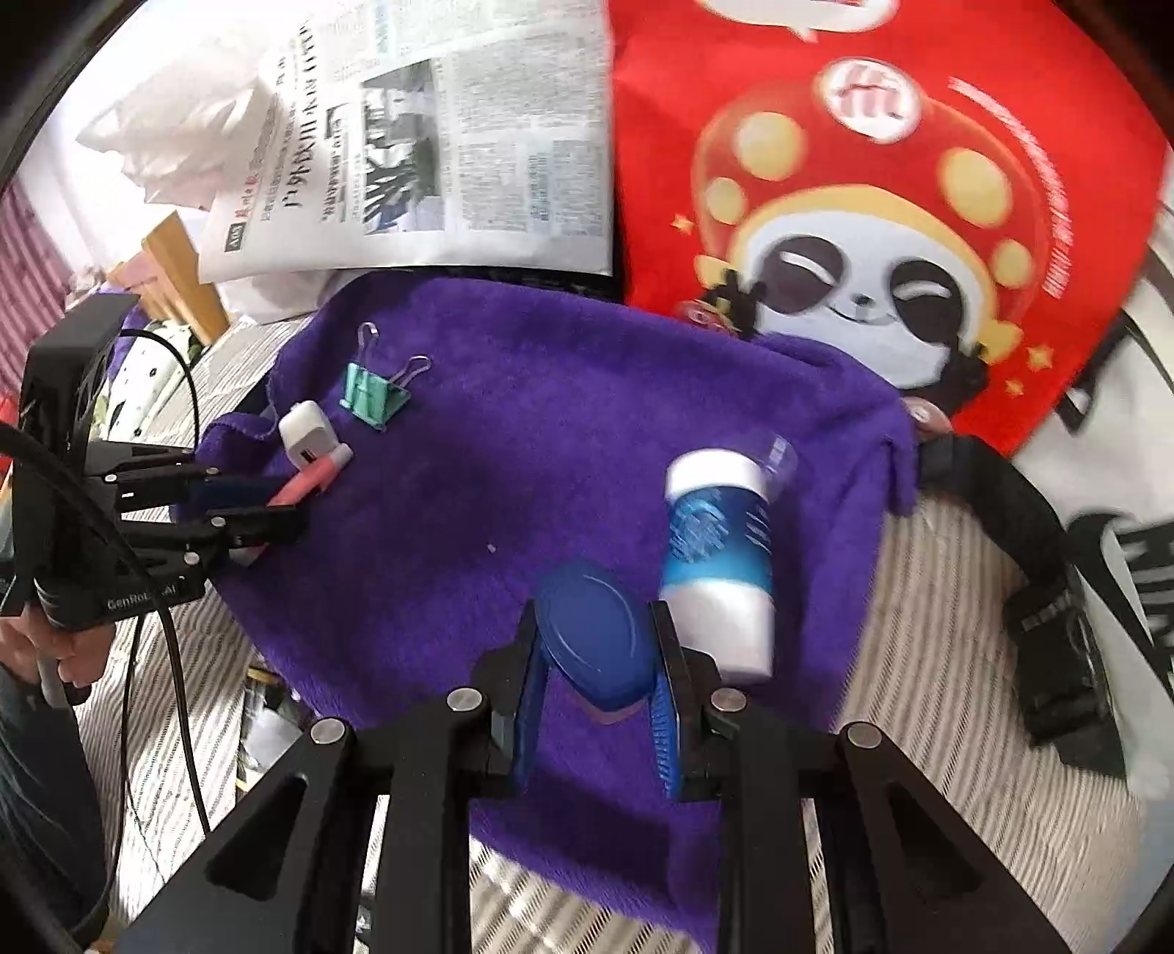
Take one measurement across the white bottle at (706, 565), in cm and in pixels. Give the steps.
Actual span ≈ 3.4 cm
Endpoints: (664, 565), (770, 565)
Apparent span = 770 - 664 = 106 px
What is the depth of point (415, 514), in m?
0.190
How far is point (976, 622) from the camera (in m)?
0.143
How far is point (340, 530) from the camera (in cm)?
18.9
